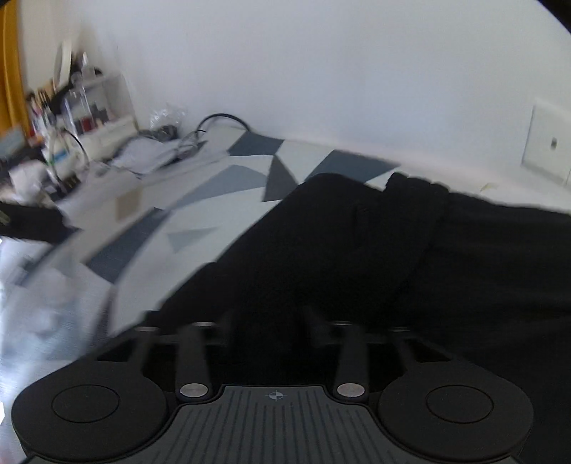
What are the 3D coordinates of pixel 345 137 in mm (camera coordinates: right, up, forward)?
(132, 199, 445)

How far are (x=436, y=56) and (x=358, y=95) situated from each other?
15.6 centimetres

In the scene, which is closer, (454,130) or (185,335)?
(185,335)

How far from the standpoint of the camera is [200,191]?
39.7cm

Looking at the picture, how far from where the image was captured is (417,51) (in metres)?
0.272

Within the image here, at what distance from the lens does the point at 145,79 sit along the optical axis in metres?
0.600

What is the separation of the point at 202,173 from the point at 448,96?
426mm

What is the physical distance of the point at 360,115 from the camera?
15.82 inches

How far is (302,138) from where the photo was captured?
0.495 metres

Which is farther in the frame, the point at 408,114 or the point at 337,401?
the point at 408,114

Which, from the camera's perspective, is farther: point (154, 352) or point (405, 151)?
point (405, 151)

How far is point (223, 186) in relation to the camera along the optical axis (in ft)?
1.307

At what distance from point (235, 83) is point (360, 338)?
22.15 inches

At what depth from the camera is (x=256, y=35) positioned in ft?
1.278

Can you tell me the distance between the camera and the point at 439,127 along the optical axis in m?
0.332

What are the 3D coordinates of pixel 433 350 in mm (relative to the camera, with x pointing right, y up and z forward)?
(52, -33, 72)

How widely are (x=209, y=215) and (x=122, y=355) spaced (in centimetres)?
28.8

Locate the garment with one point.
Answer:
(357, 250)
